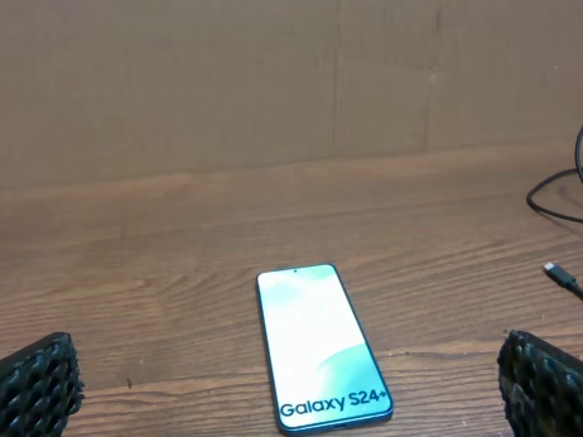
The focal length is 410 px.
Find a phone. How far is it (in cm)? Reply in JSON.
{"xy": [329, 387], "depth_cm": 27.5}
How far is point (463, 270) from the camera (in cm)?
38.7
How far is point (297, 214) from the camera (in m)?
0.496
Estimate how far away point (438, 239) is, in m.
0.435
